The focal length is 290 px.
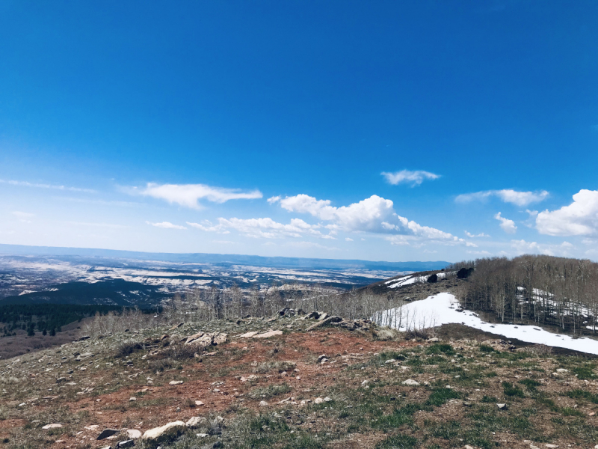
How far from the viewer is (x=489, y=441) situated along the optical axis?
30.3 ft

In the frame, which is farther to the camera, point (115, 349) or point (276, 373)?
point (115, 349)

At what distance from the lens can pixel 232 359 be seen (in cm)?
2547

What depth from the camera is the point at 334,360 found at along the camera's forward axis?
899 inches

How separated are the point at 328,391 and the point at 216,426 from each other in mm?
6211

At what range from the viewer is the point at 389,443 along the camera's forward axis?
379 inches

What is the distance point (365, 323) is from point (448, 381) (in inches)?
996

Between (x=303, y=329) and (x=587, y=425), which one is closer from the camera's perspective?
(x=587, y=425)

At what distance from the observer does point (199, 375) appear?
21750mm

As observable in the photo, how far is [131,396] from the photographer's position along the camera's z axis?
17.5m

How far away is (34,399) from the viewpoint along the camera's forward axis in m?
18.3

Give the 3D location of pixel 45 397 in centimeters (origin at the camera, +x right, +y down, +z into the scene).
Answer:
(-1637, 1119, 1866)

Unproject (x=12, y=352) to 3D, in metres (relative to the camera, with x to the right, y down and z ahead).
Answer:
(-71.68, 32.06, 72.12)

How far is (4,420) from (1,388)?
35.1 feet

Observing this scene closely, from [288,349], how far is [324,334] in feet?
24.6

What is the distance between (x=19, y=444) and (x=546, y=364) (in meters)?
27.0

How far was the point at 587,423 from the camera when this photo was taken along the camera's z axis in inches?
392

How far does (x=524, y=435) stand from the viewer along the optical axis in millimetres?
9539

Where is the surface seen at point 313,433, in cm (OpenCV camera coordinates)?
(54, 780, 1077)

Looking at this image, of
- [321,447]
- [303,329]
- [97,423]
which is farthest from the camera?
[303,329]

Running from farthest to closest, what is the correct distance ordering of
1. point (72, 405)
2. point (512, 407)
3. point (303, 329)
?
point (303, 329) → point (72, 405) → point (512, 407)

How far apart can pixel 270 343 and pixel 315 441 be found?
69.5ft

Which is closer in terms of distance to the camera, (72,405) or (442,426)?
(442,426)
